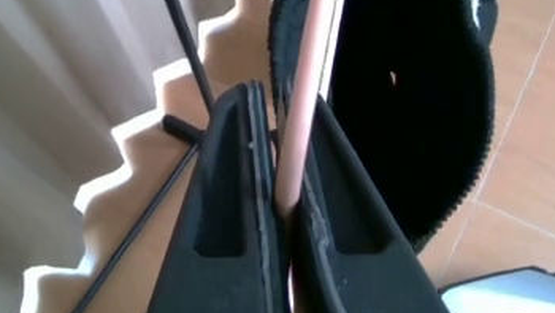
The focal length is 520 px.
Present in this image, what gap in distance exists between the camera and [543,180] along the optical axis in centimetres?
120.8

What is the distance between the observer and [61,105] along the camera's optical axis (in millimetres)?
1052

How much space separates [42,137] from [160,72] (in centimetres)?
38.6

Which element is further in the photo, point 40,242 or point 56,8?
point 40,242

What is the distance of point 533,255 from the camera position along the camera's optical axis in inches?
44.71

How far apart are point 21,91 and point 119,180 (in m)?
0.433

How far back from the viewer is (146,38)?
121.9 cm

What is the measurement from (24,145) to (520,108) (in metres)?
1.144

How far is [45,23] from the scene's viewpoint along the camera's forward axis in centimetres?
93.4

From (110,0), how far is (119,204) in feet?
1.723

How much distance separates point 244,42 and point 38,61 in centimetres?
70.6

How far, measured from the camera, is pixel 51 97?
3.335ft

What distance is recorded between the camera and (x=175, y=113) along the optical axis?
1411mm

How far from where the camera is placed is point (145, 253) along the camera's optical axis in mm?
1231

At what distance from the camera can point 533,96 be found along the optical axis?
1.310 metres

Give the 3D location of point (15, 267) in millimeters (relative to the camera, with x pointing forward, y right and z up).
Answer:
(1166, -610, -258)

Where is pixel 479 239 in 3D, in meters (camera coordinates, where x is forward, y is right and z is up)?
(1.163, 0.428, -0.174)

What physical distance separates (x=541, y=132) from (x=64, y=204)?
3.740 feet

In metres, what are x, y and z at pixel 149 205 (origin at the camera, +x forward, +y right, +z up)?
(1.274, -0.320, -0.121)
